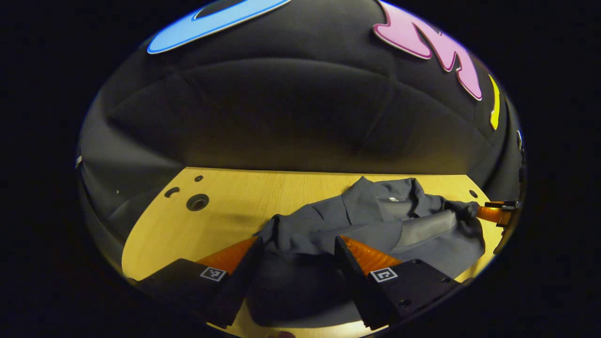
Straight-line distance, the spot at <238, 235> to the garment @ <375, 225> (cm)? 21.4 cm.
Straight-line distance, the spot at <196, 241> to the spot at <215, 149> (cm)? 21.0 cm.
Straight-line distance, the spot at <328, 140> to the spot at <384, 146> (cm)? 11.7 cm.
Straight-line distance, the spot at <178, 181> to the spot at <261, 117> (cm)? 29.8 cm.
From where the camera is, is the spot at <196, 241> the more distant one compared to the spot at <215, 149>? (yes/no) No.
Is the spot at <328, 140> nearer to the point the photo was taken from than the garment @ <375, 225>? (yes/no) No.
